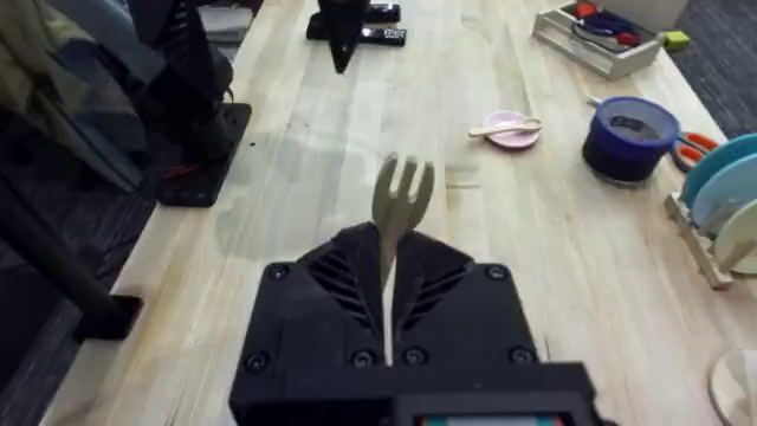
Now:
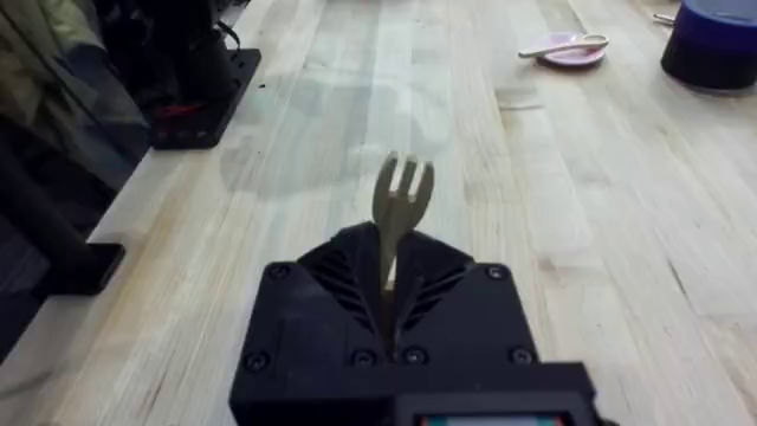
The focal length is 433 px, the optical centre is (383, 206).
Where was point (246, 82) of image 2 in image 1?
[238, 139]
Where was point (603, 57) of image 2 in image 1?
[536, 140]
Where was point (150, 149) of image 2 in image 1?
[158, 204]
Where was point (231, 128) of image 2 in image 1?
[225, 187]
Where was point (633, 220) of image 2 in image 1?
[528, 299]
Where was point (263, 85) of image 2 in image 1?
[253, 143]
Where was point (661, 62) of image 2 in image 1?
[582, 149]
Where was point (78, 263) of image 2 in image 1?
[109, 316]
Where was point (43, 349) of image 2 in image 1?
[85, 383]
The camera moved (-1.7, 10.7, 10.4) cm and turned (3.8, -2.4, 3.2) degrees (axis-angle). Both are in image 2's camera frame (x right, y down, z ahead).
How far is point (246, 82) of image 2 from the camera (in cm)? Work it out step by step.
In image 1: (238, 139)
Lens distortion: small
Corrected for the turn = (238, 139) rotated by (-3.8, 2.4, -3.2) degrees = (256, 176)
Parallax in y = 176 - 82 = 94 px
Pixels from centre = 176 - 206 = -30 px
Depth = (focal length · move down - pixels from centre · move ahead) / parallax = (433 · 10.7 - (-30) · 10.4) / 94 = (4633.1 - (-312)) / 94 = 4945.1 / 94 = 52.6 cm
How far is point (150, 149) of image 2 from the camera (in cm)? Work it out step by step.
In image 1: (158, 204)
Lens distortion: small
Corrected for the turn = (158, 204) rotated by (-3.8, 2.4, -3.2) degrees = (181, 244)
Parallax in y = 244 - 149 = 95 px
Pixels from centre = 244 - 206 = 38 px
Depth = (focal length · move down - pixels from centre · move ahead) / parallax = (433 · 10.7 - 38 · 10.4) / 95 = (4633.1 - 395.2) / 95 = 4237.9 / 95 = 44.6 cm
